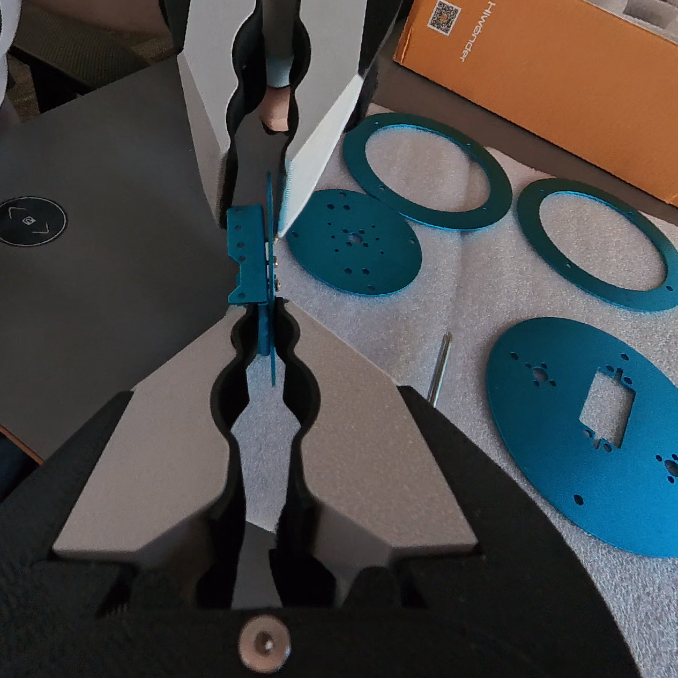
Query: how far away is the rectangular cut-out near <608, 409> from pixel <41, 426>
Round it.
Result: It's about 0.26 metres.
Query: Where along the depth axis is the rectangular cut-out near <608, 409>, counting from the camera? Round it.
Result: Maybe 0.24 metres.
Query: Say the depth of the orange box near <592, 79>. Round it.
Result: The camera is 0.35 metres from the orange box near <592, 79>.
